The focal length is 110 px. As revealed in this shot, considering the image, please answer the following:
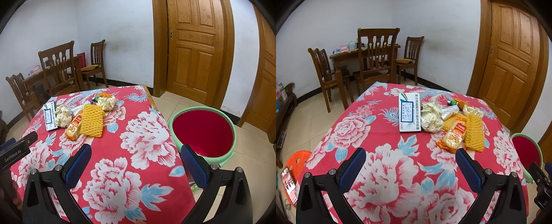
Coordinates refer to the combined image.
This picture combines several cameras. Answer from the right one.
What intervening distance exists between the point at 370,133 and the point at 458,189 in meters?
0.23

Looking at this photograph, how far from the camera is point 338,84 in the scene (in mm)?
911

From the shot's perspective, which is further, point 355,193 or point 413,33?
point 413,33

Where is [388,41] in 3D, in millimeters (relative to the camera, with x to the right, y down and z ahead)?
(-561, -1874, 2074)

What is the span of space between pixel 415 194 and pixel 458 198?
7.7cm

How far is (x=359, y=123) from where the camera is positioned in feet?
0.88

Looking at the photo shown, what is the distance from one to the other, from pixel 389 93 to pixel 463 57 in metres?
1.31

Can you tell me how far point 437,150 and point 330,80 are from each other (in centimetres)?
148.4

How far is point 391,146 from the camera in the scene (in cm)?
22.0

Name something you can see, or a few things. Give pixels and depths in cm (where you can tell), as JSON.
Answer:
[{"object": "green-rimmed red bin", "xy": [526, 151]}, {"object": "orange snack packet", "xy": [453, 137], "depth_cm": 21.8}, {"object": "crumpled cream paper", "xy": [431, 117], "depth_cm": 24.2}, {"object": "white box", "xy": [409, 113], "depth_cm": 24.4}]

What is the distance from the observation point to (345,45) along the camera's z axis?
120.5 centimetres

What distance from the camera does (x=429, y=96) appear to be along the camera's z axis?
16.30 inches

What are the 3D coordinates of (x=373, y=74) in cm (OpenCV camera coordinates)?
(-41.0, -46.7, 103.6)

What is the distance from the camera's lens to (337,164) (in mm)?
166

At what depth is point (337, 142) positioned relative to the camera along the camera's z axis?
20.8cm

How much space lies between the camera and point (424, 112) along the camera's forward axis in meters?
0.25
